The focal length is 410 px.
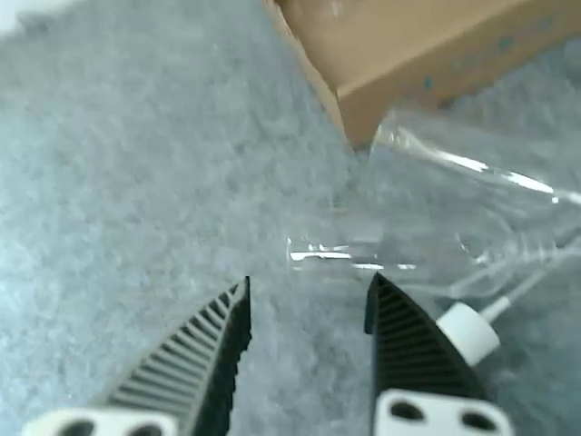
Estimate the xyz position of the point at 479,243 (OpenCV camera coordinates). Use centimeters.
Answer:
(8.8, 1.0, 19.1)

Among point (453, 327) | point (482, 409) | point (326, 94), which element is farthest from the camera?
point (326, 94)

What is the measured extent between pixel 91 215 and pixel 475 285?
24.4 cm

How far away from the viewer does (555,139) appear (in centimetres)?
19.6

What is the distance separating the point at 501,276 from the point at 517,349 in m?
0.031

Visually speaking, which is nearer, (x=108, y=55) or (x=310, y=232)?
(x=310, y=232)

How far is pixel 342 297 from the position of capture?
0.200m

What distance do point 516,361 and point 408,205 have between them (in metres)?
0.082

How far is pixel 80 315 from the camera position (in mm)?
256

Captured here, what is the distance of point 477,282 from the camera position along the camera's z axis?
0.611 ft

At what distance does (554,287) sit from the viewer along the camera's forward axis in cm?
17.5

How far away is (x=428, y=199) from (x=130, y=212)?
0.621 ft

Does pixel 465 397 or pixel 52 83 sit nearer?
pixel 465 397

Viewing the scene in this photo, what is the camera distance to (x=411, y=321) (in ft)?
0.345

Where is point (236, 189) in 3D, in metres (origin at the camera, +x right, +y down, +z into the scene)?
(-0.033, -0.020, 0.251)

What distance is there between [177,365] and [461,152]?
0.577 ft

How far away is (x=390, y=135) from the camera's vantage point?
22.3 centimetres

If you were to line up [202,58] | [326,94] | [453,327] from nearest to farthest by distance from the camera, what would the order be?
[453,327] → [326,94] → [202,58]

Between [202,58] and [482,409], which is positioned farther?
[202,58]

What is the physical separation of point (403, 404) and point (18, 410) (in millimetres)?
262

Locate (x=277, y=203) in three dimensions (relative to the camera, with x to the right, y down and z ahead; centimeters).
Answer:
(-0.7, -1.0, 22.9)

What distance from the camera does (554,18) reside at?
21.1 centimetres

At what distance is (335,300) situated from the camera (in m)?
0.201
